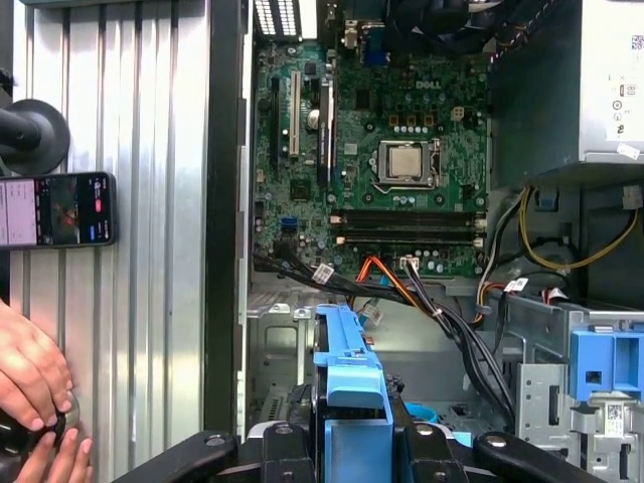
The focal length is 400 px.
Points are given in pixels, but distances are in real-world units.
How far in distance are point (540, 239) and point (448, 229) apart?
0.11m

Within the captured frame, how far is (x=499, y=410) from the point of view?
312 mm

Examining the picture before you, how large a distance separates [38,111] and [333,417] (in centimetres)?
48.1

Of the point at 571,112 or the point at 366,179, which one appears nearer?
the point at 571,112

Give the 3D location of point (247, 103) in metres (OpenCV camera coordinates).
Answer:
(-0.051, -0.097, 0.268)

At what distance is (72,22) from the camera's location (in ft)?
1.42

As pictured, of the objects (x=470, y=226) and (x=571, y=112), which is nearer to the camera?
(x=571, y=112)

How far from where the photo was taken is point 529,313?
0.33 meters

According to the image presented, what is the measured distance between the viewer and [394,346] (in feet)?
1.43

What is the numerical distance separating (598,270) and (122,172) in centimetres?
50.9

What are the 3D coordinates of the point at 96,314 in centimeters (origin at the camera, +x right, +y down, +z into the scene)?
(-25.0, 7.6, 43.6)

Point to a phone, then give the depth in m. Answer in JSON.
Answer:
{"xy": [56, 209], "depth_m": 0.422}

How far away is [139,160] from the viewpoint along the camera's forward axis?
43.5 cm

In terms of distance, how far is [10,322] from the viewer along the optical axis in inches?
16.34

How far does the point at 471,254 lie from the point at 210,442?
1.216 feet

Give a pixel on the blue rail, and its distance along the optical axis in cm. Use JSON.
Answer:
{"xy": [347, 372], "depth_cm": 12.6}

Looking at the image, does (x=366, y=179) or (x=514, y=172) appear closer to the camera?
(x=514, y=172)

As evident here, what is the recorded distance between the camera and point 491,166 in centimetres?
42.5

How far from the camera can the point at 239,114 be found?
0.27 metres
